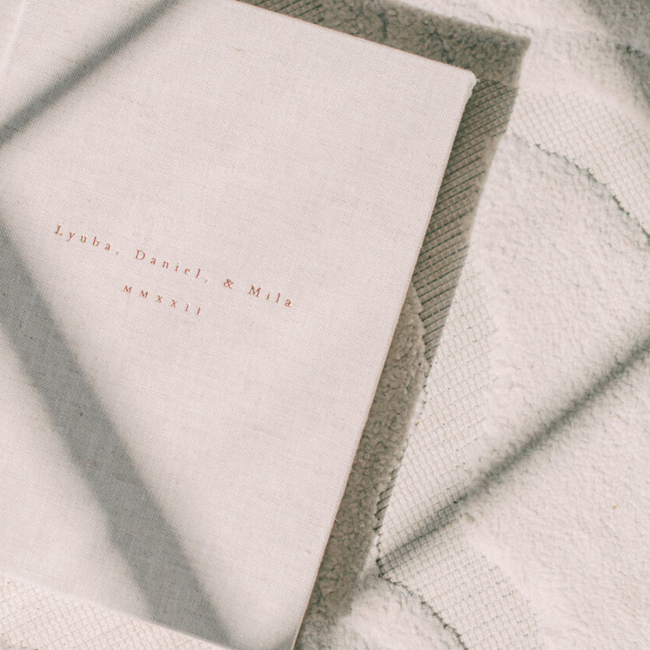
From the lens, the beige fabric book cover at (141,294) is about 49 cm away.
